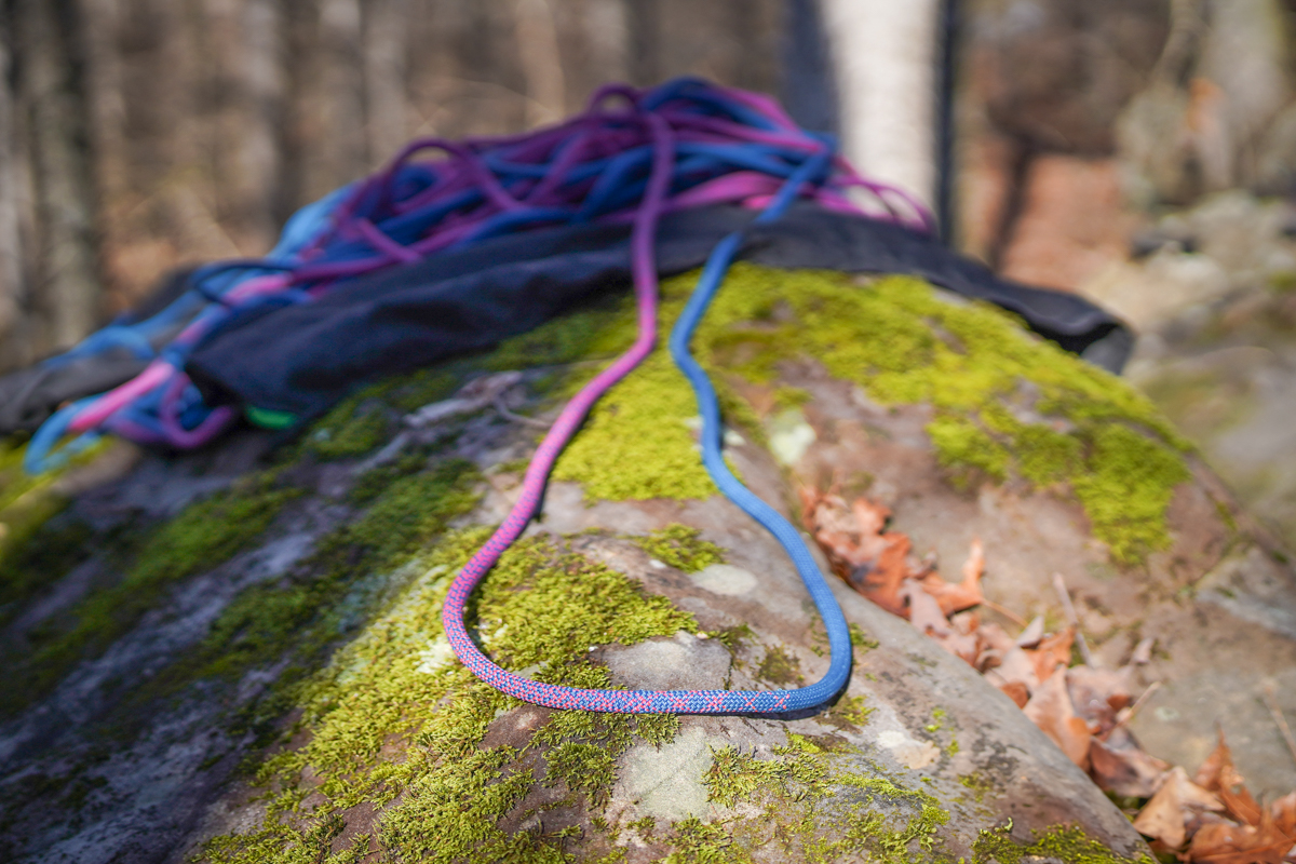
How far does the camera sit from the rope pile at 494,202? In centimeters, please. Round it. 48 centimeters.
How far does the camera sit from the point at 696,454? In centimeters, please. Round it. 31 centimeters.
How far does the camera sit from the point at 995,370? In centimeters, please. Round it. 38 centimeters.
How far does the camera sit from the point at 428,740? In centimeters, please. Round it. 21 centimeters.
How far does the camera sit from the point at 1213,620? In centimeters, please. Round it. 30 centimeters.
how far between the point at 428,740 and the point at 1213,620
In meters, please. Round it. 0.26 meters.
